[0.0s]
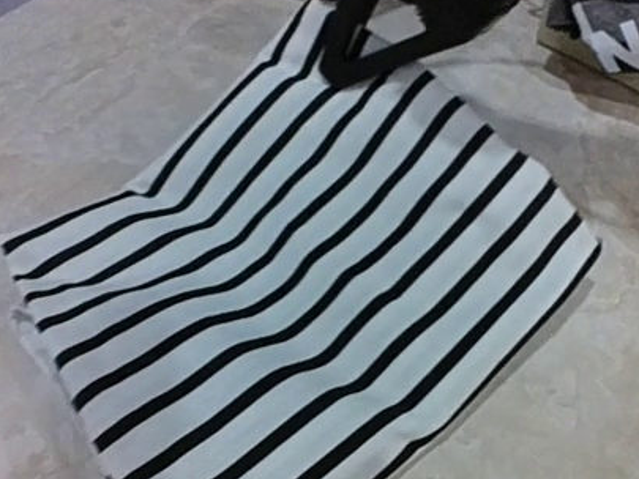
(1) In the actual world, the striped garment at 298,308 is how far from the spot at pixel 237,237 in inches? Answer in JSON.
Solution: {"result_in": 2.0}
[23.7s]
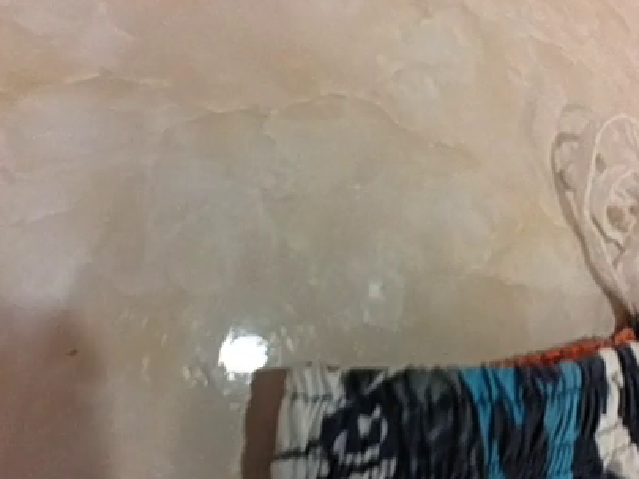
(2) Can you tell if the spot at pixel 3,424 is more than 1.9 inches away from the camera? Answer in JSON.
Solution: {"result": true}
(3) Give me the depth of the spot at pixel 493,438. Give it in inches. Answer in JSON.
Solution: {"result_in": 3.5}
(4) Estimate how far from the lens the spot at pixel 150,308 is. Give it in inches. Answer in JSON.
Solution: {"result_in": 4.6}
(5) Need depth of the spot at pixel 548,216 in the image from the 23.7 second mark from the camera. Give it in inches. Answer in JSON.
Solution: {"result_in": 6.3}
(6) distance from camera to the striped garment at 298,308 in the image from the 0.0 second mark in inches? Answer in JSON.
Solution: {"result_in": 8.9}
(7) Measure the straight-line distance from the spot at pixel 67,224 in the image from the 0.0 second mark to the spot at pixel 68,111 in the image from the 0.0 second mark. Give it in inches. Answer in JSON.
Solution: {"result_in": 4.3}
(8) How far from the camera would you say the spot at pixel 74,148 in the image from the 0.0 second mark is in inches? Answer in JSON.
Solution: {"result_in": 12.2}
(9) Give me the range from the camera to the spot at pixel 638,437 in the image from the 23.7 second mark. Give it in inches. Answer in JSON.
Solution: {"result_in": 4.4}
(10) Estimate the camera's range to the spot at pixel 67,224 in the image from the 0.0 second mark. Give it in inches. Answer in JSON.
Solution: {"result_in": 10.5}
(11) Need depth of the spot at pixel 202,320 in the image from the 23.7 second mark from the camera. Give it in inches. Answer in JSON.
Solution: {"result_in": 4.7}
